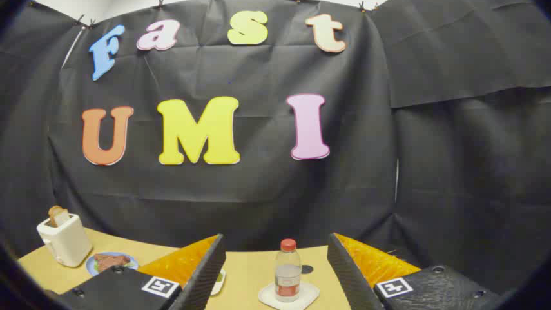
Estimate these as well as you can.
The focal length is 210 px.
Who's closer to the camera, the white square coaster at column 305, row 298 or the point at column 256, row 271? The white square coaster at column 305, row 298
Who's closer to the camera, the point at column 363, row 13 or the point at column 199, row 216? The point at column 199, row 216
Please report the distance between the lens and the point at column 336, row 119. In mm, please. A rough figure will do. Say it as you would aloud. Eight hundred fifty millimetres
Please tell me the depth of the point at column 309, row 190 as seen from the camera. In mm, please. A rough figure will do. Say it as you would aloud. Eight hundred forty-three millimetres
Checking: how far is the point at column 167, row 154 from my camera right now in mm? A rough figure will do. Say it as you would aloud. Seven hundred sixty millimetres
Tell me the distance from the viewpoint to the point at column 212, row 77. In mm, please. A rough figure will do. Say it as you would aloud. Seven hundred ninety-six millimetres
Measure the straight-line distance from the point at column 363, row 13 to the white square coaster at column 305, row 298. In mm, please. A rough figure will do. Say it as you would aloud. One thousand five hundred thirty-six millimetres
